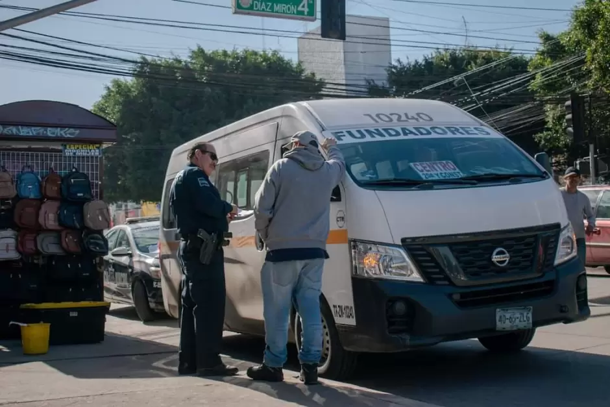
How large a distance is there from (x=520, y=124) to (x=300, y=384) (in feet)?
100

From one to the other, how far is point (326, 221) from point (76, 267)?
16.1 ft

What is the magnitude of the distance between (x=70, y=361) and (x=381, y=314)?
3361 mm

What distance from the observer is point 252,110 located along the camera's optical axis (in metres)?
38.0

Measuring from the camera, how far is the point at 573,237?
6.60 m

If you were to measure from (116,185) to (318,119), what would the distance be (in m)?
35.1

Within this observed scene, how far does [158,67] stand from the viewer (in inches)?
1410

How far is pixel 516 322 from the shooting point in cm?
605

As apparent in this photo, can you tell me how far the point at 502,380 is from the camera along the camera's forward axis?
6.31 metres

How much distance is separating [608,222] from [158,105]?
84.8ft

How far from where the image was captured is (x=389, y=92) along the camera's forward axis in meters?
40.9

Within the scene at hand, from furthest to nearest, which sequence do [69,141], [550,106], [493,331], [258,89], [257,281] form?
[258,89], [550,106], [69,141], [257,281], [493,331]

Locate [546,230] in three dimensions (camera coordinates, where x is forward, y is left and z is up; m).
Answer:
(6.29, -1.81, -0.20)

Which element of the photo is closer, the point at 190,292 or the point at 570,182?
the point at 190,292

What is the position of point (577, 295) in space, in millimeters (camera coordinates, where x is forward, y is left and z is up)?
(6535, -2126, -713)

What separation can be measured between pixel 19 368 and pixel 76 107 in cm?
371

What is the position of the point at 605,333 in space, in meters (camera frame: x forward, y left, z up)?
(8.46, -3.03, -1.32)

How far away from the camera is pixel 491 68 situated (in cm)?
3903

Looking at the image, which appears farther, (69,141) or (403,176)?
(69,141)

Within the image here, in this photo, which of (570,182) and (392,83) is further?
(392,83)

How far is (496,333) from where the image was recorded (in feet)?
20.0

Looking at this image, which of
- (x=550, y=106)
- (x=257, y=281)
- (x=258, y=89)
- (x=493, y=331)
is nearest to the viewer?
(x=493, y=331)

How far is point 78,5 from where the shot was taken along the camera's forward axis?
1309 cm
